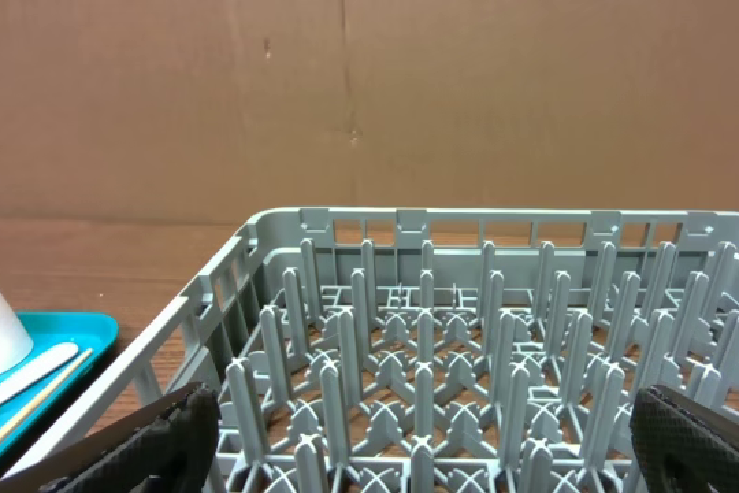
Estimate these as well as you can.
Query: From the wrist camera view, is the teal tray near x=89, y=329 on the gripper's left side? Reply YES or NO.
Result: YES
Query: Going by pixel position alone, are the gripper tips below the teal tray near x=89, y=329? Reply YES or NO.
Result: YES
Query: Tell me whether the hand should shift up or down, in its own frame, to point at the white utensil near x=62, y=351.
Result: down
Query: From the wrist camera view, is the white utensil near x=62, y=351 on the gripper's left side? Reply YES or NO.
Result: YES
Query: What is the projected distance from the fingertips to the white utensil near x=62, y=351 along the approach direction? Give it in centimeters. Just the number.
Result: 23.2
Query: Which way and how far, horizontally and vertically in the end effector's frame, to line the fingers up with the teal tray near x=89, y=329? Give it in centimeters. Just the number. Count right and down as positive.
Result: -31.0, 16.8
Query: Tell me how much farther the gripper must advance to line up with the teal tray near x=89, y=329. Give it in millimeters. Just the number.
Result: 262
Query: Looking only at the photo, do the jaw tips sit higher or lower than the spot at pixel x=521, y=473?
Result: higher
